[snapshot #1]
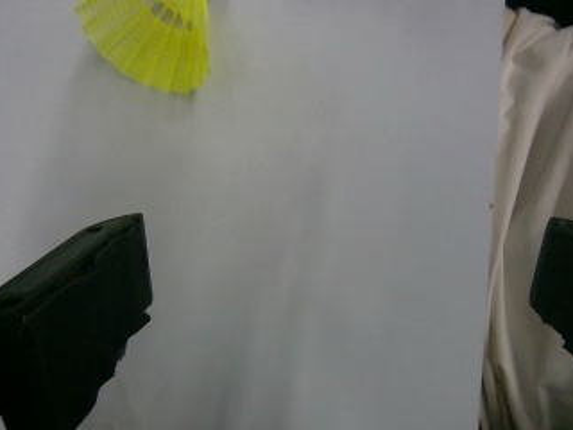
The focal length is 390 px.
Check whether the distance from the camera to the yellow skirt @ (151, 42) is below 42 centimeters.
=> yes
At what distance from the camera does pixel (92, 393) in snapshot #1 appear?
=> Roughly 7.2 centimeters from the viewpoint.
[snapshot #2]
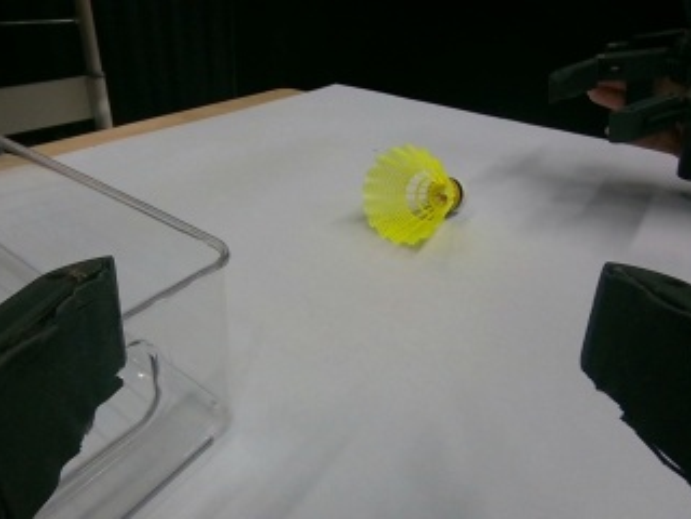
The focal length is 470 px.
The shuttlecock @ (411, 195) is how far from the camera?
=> Roughly 32.8 centimeters.
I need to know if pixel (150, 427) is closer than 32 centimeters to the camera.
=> yes
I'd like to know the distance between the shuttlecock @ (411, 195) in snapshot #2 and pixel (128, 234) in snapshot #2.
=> Approximately 20.3 centimeters.
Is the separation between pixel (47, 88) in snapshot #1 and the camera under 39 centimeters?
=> yes
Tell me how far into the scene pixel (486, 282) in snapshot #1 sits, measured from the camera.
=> Its depth is about 21.8 centimeters.
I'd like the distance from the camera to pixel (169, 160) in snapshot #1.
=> Maybe 21.5 centimeters.
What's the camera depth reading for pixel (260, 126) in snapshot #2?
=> Pixel (260, 126) in snapshot #2 sits about 48.6 centimeters away.
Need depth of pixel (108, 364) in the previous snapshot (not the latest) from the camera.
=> 7.6 centimeters, roughly.
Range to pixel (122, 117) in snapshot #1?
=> I'd estimate 21.6 centimeters.
